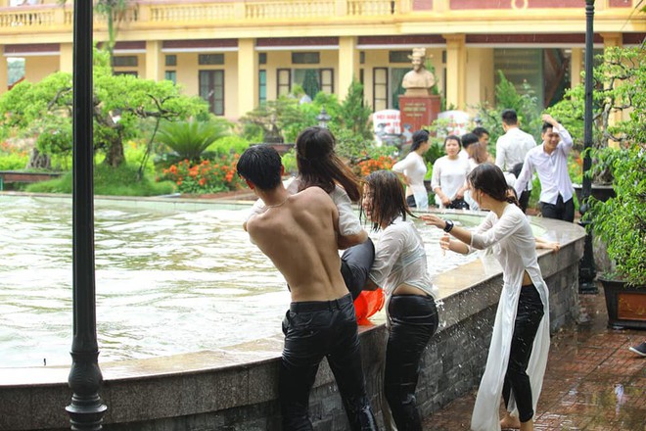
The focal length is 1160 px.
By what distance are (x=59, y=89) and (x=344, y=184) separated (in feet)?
53.7

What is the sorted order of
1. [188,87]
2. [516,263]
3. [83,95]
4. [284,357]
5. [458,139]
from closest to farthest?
[83,95] < [284,357] < [516,263] < [458,139] < [188,87]

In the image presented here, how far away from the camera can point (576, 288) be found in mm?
10188

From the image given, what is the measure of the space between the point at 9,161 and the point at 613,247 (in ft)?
59.8

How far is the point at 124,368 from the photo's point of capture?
5.02m

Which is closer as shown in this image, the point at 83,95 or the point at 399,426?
the point at 83,95

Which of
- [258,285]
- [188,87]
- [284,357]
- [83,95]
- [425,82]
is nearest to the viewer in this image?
[83,95]

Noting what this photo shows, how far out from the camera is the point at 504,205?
21.4 feet

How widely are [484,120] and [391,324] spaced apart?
19.0m

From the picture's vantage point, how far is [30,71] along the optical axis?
155 feet

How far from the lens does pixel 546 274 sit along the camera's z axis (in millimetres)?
9000

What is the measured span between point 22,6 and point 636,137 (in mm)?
38103

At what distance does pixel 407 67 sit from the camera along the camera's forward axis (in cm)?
4175

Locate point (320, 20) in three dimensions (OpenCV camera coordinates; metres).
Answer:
(-0.08, -6.53, 38.75)

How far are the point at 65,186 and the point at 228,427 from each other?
53.1 feet

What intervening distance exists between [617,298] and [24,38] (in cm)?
3745

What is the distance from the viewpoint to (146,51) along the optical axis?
42625mm

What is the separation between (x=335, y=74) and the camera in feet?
140

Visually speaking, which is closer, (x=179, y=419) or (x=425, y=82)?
(x=179, y=419)

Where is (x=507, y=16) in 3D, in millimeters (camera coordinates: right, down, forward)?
(5630, -6078, 35375)

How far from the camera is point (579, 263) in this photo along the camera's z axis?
11375 millimetres

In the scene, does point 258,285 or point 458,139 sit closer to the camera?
point 258,285

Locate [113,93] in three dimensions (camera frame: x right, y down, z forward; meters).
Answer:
(-3.78, -2.20, 20.89)
